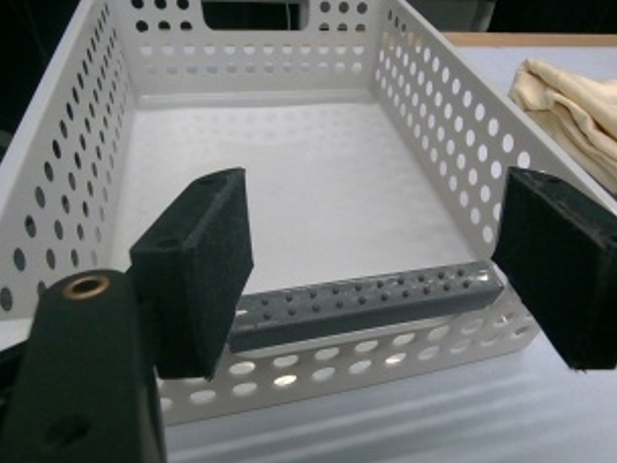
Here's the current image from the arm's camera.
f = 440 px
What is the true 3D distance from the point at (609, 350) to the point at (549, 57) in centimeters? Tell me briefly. approx 51.1 centimetres
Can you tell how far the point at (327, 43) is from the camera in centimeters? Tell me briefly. I'd estimate 35.1 centimetres.
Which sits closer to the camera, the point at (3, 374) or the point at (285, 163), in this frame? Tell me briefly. That would be the point at (3, 374).
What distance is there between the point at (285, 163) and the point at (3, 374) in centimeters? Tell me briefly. I get 24.1 centimetres.
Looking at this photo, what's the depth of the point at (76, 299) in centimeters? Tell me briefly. About 7.4 centimetres from the camera.
